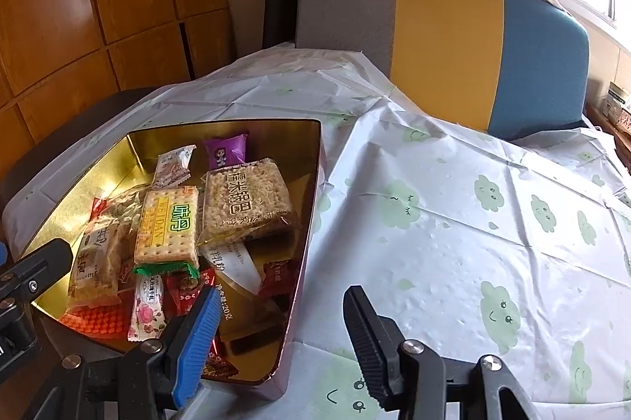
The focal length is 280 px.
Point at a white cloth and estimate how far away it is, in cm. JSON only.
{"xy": [448, 226], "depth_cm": 24.7}
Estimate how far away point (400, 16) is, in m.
0.702
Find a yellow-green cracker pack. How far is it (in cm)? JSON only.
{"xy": [167, 226], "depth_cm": 21.7}
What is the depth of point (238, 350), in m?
0.180
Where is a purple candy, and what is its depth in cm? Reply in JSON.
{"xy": [225, 151], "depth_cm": 31.3}
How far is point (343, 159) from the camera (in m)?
0.326
